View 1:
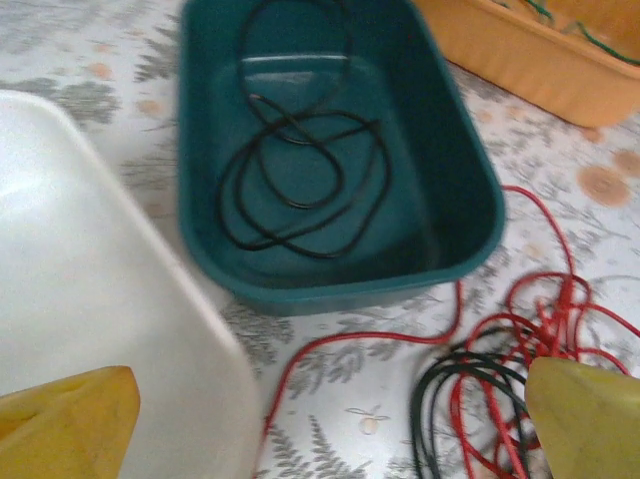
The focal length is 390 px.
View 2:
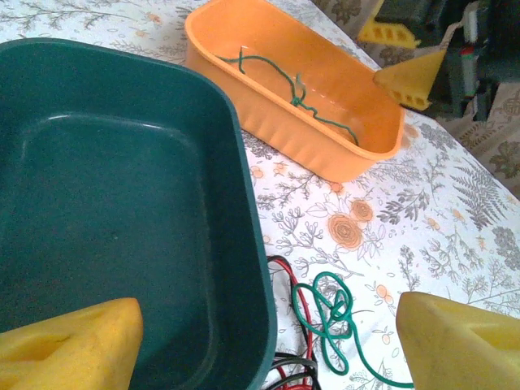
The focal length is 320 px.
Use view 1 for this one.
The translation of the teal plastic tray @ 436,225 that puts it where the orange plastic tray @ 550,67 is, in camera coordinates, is 9.8 cm right, 12.2 cm up and 3.7 cm forward.
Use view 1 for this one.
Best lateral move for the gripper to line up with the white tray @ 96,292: left.
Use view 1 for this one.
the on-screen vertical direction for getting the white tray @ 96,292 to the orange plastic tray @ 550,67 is up
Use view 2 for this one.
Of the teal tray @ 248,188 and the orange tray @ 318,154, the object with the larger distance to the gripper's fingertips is the orange tray.
